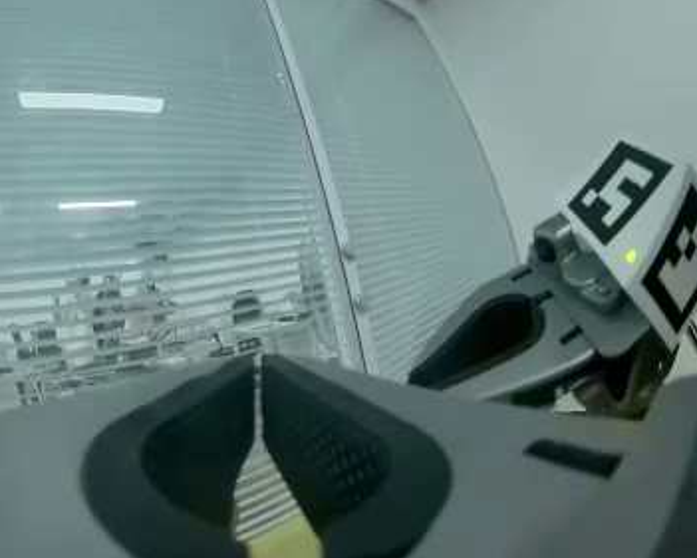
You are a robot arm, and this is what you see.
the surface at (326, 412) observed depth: 8.4 centimetres
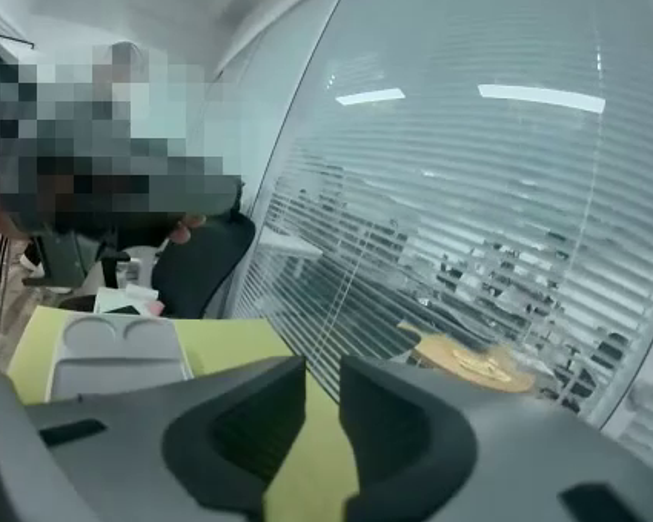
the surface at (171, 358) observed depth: 31.4 centimetres
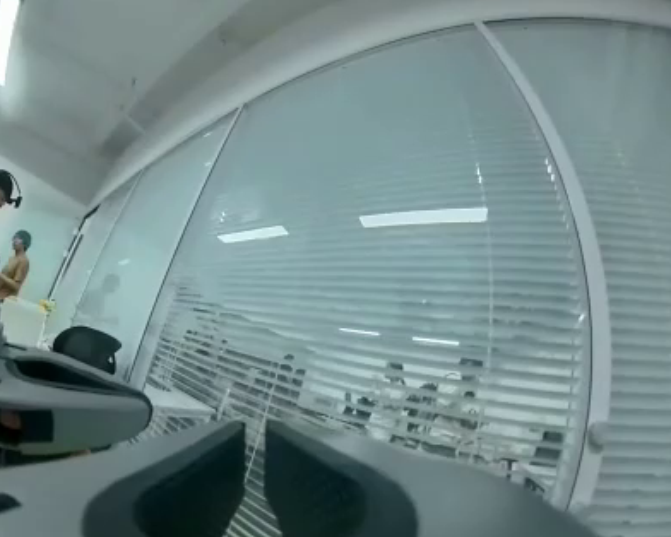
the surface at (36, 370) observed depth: 8.3 centimetres
